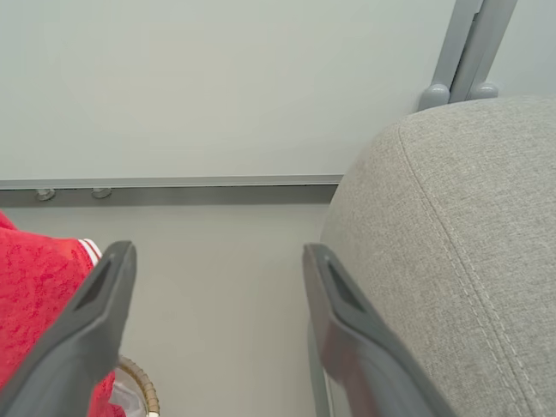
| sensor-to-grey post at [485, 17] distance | 59.0 centimeters. |
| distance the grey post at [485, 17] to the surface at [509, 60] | 7.6 centimeters. |
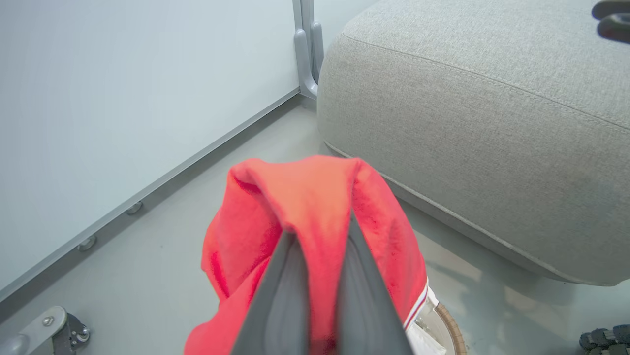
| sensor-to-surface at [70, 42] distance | 30.4 centimeters. |
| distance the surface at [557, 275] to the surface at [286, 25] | 72.1 centimeters. |
